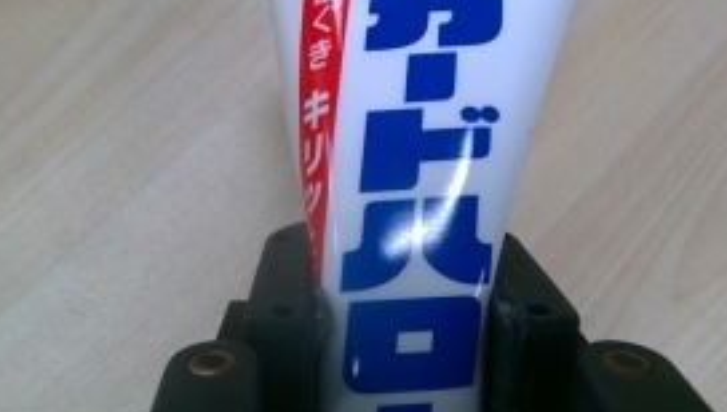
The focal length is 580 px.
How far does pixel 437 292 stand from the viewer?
8.1 centimetres

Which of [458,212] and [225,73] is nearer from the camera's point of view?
[458,212]

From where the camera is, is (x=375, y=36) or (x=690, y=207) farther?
(x=690, y=207)

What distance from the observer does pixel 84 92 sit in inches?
5.73

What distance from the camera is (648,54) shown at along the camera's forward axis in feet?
0.589

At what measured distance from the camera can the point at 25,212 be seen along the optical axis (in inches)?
5.43

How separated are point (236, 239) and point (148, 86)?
0.150 feet

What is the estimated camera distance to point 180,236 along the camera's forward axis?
0.144 meters

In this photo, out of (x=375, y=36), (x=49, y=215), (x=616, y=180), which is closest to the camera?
(x=375, y=36)

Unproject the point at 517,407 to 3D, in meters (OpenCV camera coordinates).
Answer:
(0.021, 0.027, 0.078)

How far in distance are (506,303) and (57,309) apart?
4.30 inches

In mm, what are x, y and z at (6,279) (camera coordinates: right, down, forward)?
(-86, 18, 135)

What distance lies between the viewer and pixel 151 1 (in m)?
0.153

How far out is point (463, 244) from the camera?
8.2 centimetres

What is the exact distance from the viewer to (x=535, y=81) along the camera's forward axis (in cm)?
8.4

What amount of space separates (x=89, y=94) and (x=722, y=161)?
0.180m

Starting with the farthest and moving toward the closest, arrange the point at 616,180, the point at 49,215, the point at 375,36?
1. the point at 616,180
2. the point at 49,215
3. the point at 375,36

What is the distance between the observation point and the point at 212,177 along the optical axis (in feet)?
0.487

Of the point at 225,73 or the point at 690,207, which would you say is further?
the point at 690,207

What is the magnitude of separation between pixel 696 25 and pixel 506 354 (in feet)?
0.504

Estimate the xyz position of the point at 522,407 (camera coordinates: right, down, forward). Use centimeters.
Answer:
(2.1, 2.7, 7.8)

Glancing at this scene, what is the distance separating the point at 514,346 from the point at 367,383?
0.021m

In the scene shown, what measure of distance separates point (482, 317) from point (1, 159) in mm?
123
